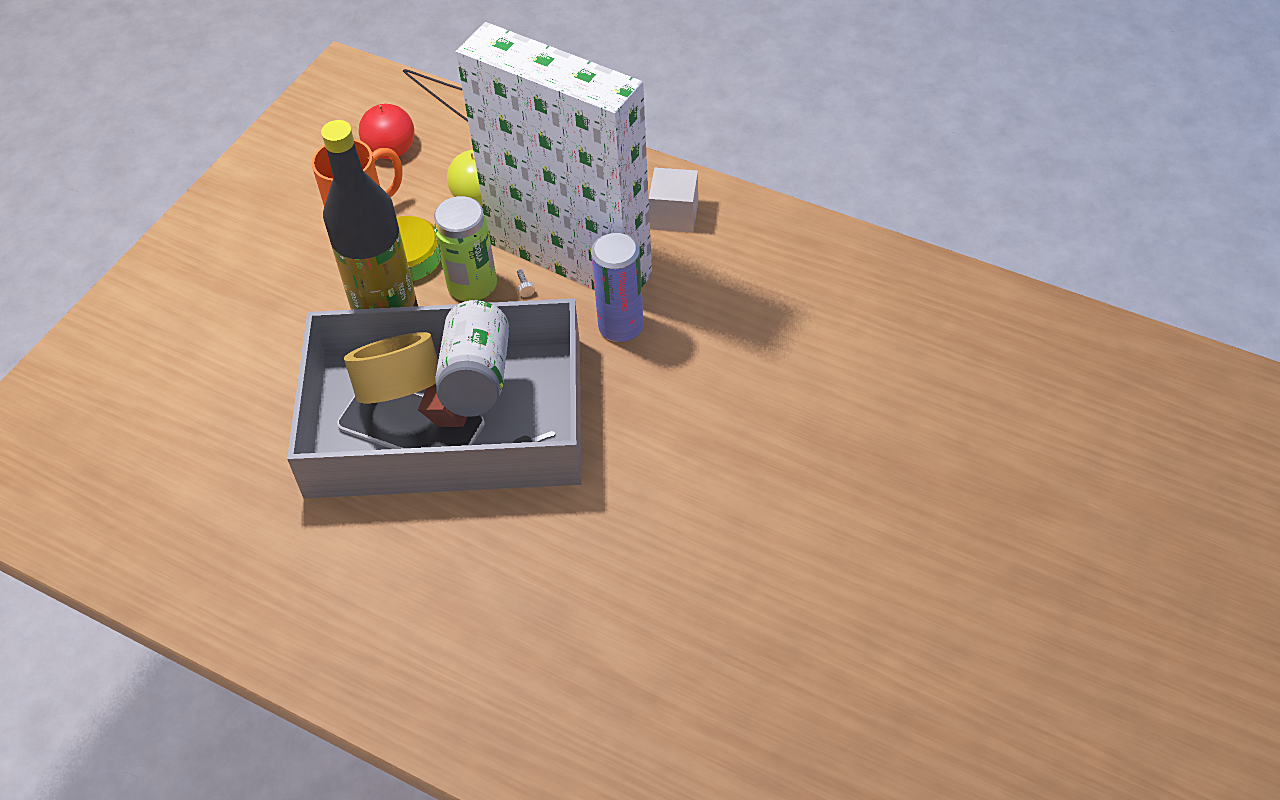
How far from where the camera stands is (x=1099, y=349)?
5.378ft

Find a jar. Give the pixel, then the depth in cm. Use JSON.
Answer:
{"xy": [472, 358], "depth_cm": 149.2}

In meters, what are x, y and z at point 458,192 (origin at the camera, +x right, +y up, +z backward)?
(-0.222, 0.254, -1.773)

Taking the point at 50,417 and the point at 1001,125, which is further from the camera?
the point at 1001,125

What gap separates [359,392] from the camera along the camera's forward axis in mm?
1555

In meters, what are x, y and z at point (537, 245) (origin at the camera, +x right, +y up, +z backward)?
(-0.122, 0.183, -1.717)

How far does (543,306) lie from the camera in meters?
1.616

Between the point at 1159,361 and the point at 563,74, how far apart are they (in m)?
0.736

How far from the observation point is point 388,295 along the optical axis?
161.6 cm

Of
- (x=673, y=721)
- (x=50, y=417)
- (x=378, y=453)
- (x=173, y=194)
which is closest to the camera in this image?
(x=673, y=721)

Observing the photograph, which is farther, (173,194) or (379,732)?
(173,194)

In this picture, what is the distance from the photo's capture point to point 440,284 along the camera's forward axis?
5.697ft

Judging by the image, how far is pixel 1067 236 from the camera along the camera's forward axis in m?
2.931

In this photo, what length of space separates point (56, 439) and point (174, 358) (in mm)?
158

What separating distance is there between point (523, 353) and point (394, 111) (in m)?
0.395

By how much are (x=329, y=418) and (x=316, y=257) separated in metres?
0.252

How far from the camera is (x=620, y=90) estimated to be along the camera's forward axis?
1.486 meters

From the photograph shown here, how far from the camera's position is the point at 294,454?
59.12 inches
